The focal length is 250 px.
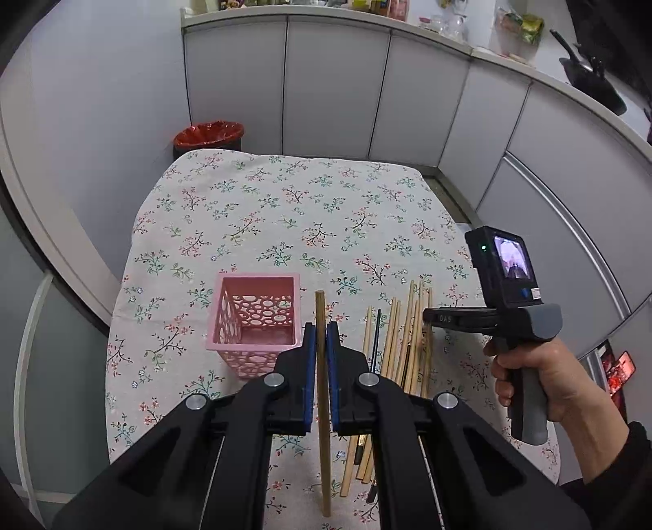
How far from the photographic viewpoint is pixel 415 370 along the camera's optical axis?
27.5cm

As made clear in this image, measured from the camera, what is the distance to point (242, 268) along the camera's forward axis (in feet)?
1.151

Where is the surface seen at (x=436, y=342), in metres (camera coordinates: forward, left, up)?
(0.302, -0.154, -0.098)

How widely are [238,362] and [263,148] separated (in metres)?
1.019

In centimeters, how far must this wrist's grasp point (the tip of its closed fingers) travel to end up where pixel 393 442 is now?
8.2

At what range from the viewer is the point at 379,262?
1.258ft

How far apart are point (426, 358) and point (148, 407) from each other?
35.0 centimetres

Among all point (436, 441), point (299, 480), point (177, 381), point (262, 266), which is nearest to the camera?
point (436, 441)

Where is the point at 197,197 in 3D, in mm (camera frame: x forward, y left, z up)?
(432, 241, 141)

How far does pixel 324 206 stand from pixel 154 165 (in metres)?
0.582

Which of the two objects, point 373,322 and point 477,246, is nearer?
point 477,246

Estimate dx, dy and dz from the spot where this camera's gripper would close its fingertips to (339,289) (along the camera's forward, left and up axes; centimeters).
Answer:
(21.6, -2.4, 0.7)

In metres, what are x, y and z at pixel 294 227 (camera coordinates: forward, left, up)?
(0.413, 0.046, 0.070)

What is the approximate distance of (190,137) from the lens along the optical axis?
0.756 m

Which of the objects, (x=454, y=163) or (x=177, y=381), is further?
(x=454, y=163)

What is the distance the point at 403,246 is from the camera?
411 millimetres

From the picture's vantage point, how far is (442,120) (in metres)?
0.952

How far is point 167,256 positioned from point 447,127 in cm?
126.9

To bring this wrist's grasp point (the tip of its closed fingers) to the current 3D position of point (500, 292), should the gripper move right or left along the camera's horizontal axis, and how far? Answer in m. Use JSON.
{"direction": "right", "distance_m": 0.153}

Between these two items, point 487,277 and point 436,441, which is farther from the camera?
point 487,277

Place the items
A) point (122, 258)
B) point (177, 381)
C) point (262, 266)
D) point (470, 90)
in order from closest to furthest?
point (177, 381) < point (262, 266) < point (122, 258) < point (470, 90)

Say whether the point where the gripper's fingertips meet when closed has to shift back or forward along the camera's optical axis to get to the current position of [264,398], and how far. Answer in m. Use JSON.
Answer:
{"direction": "back", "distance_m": 0.060}

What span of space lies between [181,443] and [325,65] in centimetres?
108.7

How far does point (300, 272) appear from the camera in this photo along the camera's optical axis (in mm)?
358

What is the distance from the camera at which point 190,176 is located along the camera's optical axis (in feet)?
1.467

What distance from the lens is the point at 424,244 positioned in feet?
1.378

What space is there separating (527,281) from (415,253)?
228 millimetres
